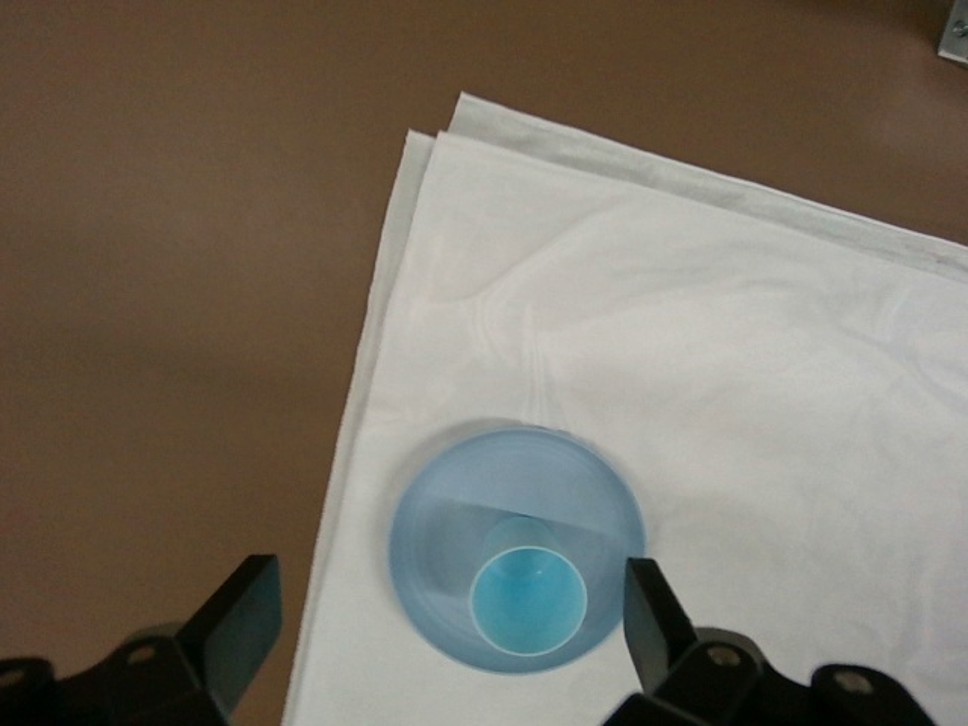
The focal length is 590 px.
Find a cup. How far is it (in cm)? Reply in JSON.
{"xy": [527, 604], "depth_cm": 43.1}
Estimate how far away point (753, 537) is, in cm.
47.2
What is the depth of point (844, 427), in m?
0.463
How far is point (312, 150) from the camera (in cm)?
43.9
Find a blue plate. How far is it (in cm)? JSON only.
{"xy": [452, 515], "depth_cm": 46.1}
